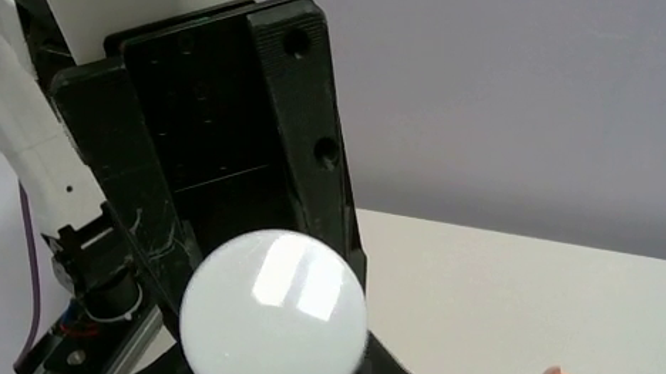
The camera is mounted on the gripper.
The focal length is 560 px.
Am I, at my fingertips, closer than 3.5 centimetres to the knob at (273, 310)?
No
